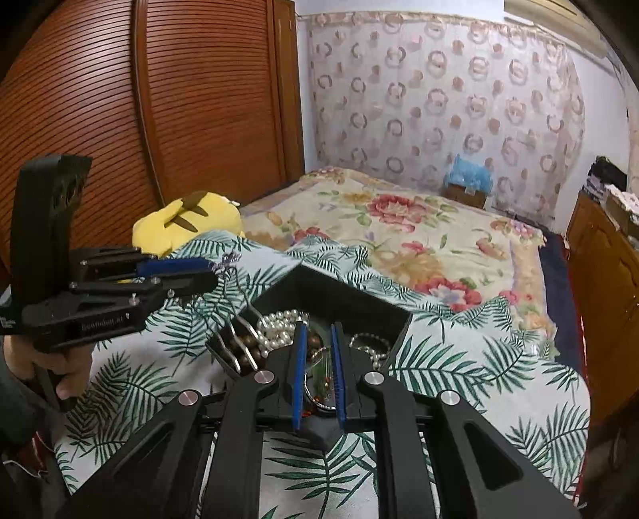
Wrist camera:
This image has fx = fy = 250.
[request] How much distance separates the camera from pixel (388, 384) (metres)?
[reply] Roughly 0.075 m.
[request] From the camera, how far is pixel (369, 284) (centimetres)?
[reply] Maybe 68.7 cm.
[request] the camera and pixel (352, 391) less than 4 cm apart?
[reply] no
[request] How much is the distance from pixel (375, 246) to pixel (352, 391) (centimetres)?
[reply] 79.5 cm
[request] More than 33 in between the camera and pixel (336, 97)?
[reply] yes
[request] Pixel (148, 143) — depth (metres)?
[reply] 0.626 m or so.
